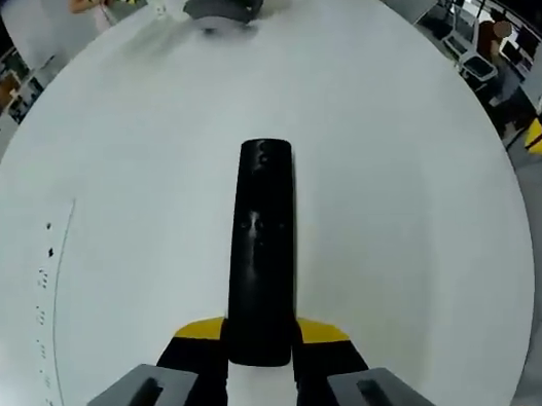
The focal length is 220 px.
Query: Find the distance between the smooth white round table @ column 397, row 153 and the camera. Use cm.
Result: The camera is 17.5 cm from the smooth white round table @ column 397, row 153.
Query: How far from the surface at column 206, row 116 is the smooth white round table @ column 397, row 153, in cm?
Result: The distance is about 18.6 cm.
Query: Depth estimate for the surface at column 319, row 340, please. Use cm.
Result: Approximately 7.9 cm.
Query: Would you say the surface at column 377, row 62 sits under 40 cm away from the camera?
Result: Yes.
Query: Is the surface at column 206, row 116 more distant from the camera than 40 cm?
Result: No.
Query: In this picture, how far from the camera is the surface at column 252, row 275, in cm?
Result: The depth is 10.9 cm.
